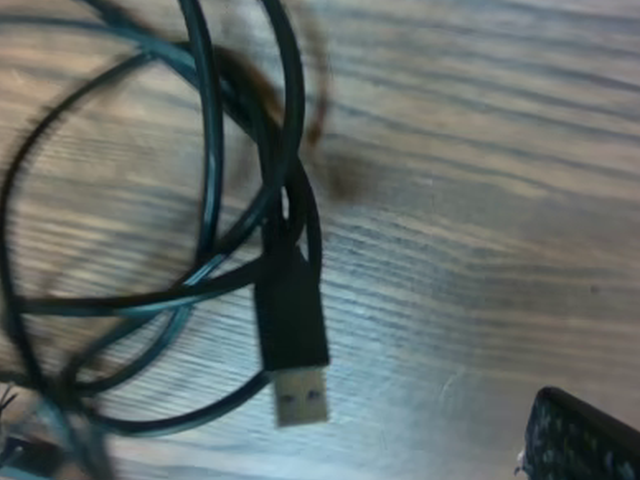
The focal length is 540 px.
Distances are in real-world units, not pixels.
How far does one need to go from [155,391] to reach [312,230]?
0.09 m

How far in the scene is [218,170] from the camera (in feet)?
0.50

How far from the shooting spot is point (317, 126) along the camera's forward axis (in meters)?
0.15

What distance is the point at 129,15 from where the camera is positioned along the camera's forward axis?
5.75 inches

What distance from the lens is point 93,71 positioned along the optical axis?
0.501 feet

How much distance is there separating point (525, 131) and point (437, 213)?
1.27 inches

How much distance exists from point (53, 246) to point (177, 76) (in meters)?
0.07

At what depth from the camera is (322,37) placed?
0.14 m

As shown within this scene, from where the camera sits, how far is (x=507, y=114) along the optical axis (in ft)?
0.48

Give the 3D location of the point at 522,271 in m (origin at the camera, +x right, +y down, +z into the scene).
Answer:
(0.059, 0.009, 0.163)

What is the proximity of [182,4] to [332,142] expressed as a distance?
0.185 ft

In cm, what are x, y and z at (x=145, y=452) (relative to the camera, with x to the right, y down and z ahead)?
(-6.7, 8.2, 20.4)

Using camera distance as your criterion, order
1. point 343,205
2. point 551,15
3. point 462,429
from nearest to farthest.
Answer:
1. point 551,15
2. point 343,205
3. point 462,429

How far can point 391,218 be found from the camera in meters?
0.16

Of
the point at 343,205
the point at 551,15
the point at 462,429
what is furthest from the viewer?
the point at 462,429

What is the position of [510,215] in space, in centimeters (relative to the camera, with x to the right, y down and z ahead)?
(5.4, -0.7, 15.8)

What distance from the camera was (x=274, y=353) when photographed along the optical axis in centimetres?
12.4

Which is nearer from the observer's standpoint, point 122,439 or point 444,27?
point 444,27

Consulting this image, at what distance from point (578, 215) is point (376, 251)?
0.06 meters

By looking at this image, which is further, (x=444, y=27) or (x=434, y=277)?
(x=434, y=277)

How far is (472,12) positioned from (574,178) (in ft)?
0.17

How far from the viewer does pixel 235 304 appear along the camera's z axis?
0.18 metres
